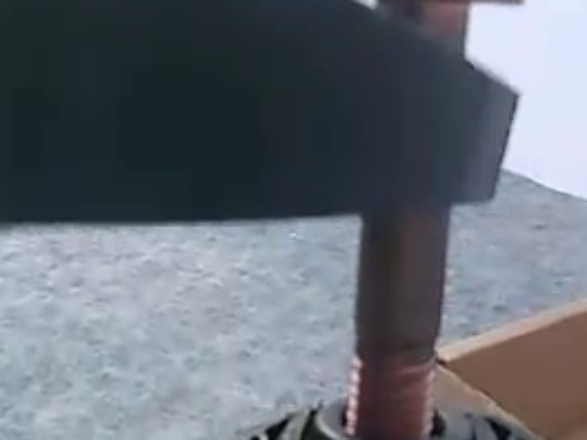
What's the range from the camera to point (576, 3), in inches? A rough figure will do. 18 in
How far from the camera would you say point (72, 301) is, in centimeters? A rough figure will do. 37 cm
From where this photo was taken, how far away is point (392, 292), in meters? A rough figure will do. 0.11 m
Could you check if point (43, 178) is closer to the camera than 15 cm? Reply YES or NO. YES
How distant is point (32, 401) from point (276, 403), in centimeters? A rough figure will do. 7 cm
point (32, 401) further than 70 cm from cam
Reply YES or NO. NO
